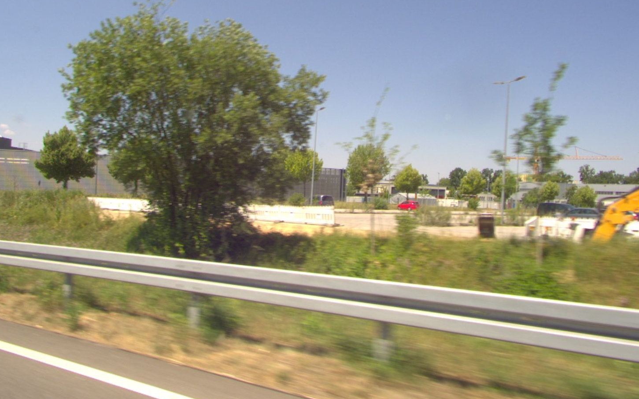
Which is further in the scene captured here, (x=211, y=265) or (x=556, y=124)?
(x=211, y=265)

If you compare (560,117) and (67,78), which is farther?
(67,78)

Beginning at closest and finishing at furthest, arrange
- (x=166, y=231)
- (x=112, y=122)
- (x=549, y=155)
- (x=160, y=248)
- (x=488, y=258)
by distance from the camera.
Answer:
(x=549, y=155)
(x=488, y=258)
(x=166, y=231)
(x=112, y=122)
(x=160, y=248)

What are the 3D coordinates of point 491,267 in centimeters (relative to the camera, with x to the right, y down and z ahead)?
(419, 159, 1104)

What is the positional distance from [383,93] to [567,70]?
446 centimetres

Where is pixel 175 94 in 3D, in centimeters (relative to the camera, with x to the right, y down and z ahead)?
(-451, -314, 1302)

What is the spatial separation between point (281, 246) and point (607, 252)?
8718mm

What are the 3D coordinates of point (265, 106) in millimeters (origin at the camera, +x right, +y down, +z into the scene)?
(-1714, -2795, 13346)

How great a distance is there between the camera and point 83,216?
59.5 feet

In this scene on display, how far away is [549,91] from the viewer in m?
10.9

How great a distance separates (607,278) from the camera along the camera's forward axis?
1051cm

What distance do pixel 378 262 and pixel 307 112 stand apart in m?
5.41

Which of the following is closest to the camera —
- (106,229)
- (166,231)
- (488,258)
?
(488,258)

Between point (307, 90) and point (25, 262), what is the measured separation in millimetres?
10667

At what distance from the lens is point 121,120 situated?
14.2 m

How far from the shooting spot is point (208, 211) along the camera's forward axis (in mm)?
13377

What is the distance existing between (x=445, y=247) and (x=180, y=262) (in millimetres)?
8030

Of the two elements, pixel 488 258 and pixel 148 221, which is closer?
pixel 488 258

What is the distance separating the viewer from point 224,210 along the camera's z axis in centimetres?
1346

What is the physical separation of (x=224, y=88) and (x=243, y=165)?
8.69 ft

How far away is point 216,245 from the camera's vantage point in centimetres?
1366

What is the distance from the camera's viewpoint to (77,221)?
1801cm

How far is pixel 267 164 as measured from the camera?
14.7 m
